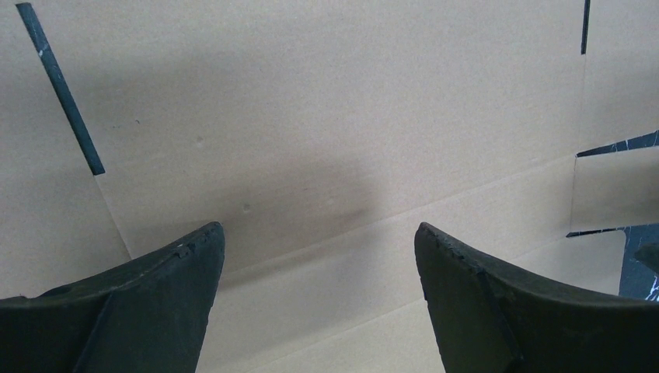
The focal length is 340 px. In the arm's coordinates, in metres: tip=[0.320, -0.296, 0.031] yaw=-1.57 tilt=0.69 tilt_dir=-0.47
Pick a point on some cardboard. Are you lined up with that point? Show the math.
Cardboard: pixel (61, 242)
Going straight down, the gripper lands at: (307, 218)
Offset right in the image ≈ -0.101 m
Offset up in the image ≈ 0.002 m
Image right, in the arm's axes = (cos(yaw), sin(yaw)) = (cos(-1.57), sin(-1.57)) = (0.001, -1.000)
Image up, in the arm's axes = (-sin(yaw), cos(yaw)) = (1.000, 0.001)
Move = offset right · image right + offset up · image up = -0.101 · (0.001, -1.000) + 0.002 · (1.000, 0.001) = (0.002, 0.101) m
Target = tip + move = (0.320, -0.296) + (0.002, 0.101) = (0.322, -0.195) m
Length of the move = √(0.002² + 0.101²) = 0.101 m
Lined up (within 0.02 m)? 0.101 ≥ 0.02, so no
